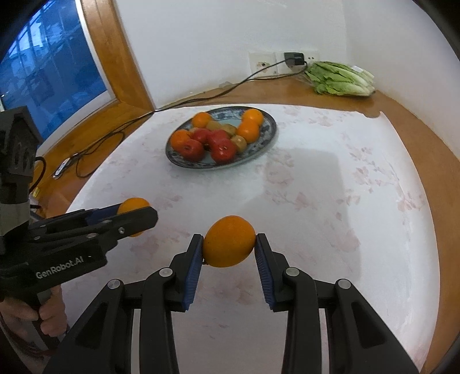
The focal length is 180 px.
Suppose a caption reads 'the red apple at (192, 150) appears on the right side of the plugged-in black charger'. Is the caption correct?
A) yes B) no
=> B
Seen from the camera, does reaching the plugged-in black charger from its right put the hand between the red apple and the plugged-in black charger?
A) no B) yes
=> A
